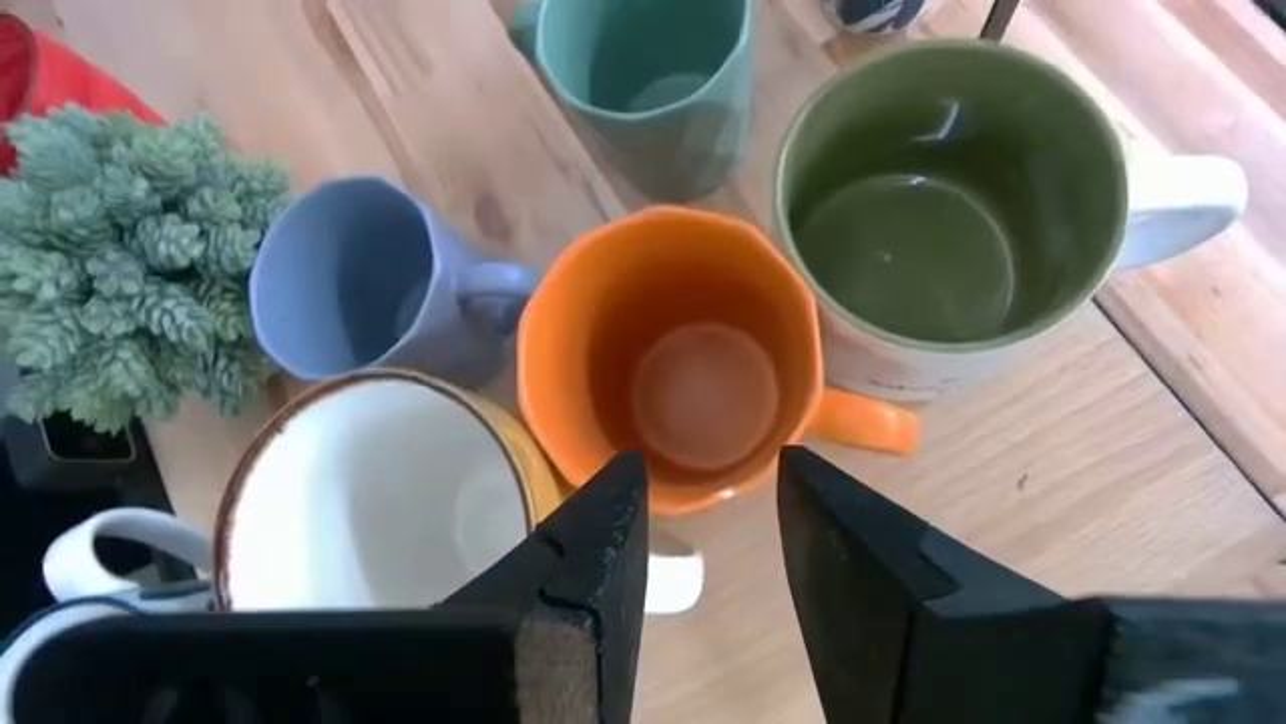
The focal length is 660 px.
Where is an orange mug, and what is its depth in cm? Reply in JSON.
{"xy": [668, 330], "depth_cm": 26.8}
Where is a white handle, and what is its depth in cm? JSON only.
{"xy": [1190, 192], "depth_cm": 17.8}
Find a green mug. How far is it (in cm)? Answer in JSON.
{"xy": [646, 61], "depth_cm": 33.1}
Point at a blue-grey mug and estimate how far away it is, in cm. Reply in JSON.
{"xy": [376, 294], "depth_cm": 33.6}
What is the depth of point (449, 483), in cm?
28.7
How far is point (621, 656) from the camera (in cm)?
7.3
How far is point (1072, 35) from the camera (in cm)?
31.6
